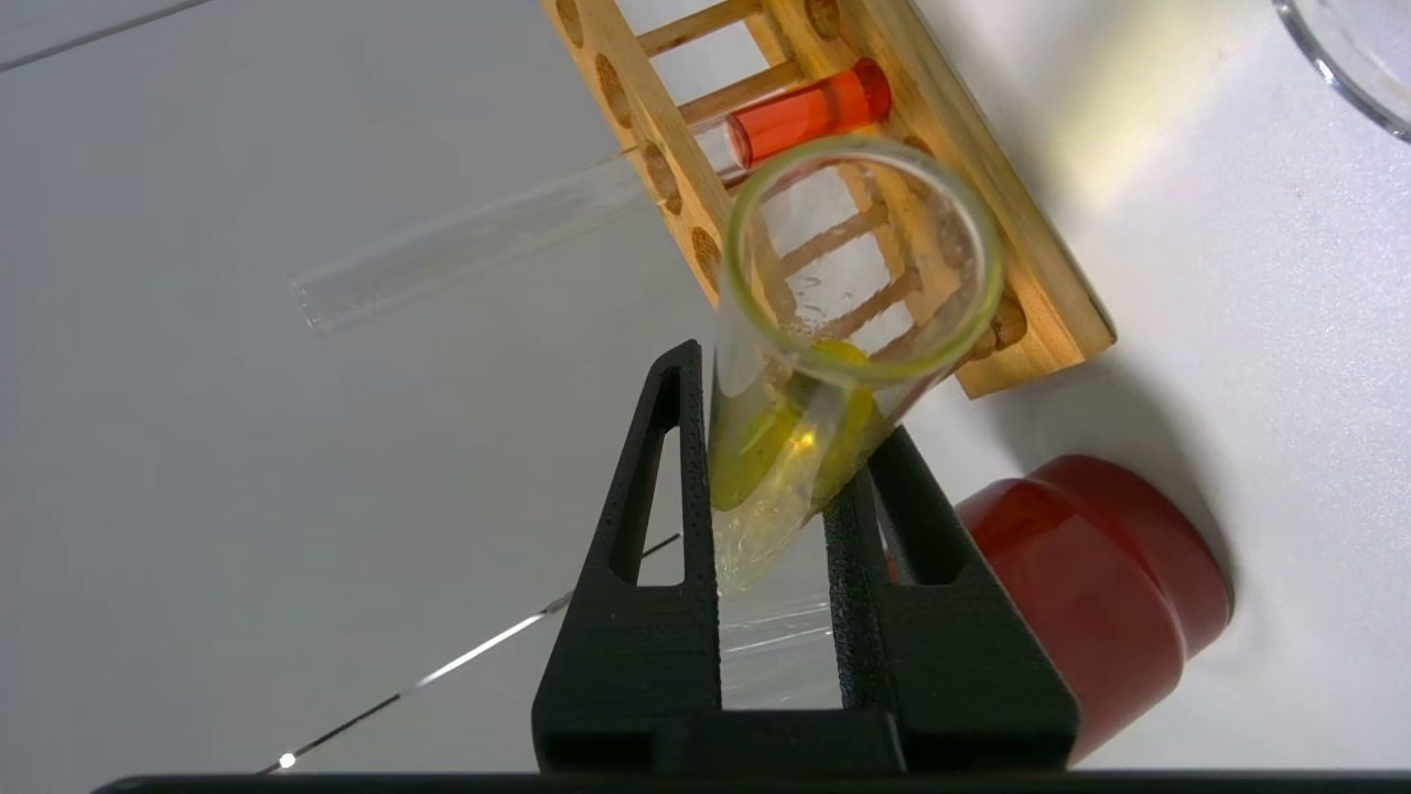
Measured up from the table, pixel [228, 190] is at 0.243 meters.
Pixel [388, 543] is 0.253 meters above the table.
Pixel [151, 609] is 0.370 meters above the table.
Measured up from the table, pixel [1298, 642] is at 0.000 meters.
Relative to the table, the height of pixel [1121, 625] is 0.038 meters.
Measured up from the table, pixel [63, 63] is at 0.288 meters.
